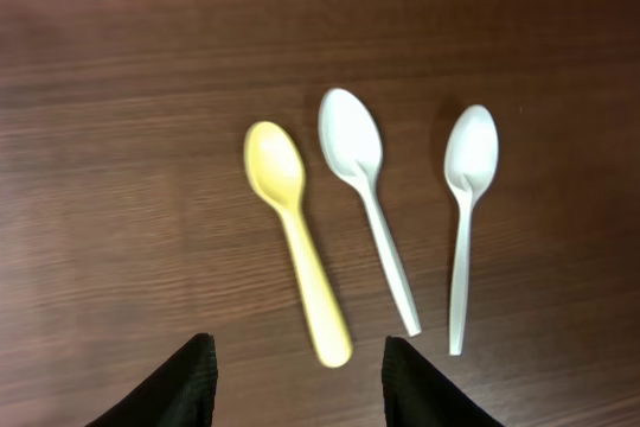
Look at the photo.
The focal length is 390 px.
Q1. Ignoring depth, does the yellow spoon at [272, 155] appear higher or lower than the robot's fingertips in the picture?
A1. higher

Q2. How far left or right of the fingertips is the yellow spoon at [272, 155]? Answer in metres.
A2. left 0.017 metres

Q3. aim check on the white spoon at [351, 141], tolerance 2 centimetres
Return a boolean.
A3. false

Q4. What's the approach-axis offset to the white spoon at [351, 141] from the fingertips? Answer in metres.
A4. roughly 0.169 metres

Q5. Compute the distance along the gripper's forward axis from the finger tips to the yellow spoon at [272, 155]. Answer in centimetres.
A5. roughly 15.7 centimetres

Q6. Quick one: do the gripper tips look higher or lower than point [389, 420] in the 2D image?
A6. higher

